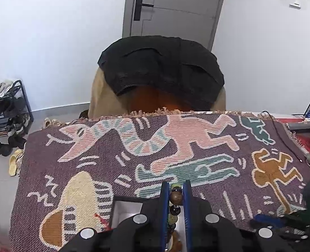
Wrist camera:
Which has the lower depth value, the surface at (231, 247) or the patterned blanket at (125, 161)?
the surface at (231, 247)
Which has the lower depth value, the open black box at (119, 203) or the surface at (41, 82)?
the open black box at (119, 203)
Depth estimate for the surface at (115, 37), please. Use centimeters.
about 135.6 cm
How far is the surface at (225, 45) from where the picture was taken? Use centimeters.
about 138.0 cm
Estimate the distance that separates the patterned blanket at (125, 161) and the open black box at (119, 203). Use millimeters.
about 126 mm
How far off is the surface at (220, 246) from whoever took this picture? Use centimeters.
about 5.4 cm
